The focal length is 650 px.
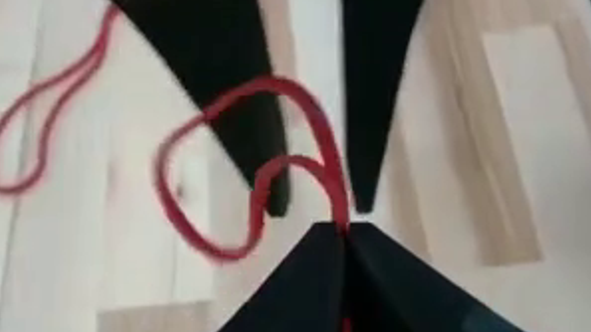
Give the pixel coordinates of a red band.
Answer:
(229, 177)

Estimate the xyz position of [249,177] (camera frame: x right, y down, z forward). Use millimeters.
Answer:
(-10, 2, 135)

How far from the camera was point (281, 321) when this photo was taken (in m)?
0.071

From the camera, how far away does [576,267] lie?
0.807 feet

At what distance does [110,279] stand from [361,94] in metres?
0.182

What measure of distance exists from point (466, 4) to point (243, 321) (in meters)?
0.269

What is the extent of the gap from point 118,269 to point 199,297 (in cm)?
3.8

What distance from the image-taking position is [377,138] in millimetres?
125

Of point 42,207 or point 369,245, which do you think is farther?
point 42,207

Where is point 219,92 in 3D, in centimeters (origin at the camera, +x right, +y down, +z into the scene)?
(-1.5, -1.4, 12.5)

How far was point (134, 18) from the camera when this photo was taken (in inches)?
4.62

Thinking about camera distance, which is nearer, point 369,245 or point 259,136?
point 369,245

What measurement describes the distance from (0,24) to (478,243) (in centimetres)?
26.6

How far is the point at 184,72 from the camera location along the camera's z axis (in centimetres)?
12.3

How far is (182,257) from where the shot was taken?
267mm

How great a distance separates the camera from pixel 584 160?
265 millimetres

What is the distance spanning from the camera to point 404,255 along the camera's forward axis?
0.303ft

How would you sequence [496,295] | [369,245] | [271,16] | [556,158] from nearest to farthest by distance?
[369,245] < [496,295] < [556,158] < [271,16]
